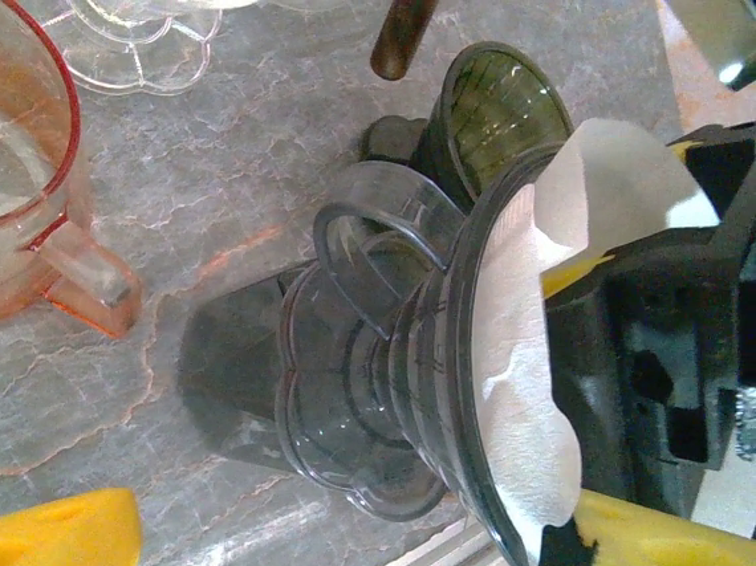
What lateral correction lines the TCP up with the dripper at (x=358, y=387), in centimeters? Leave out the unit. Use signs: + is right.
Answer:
0.8
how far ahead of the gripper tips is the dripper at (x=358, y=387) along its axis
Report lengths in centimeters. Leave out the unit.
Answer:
6.6
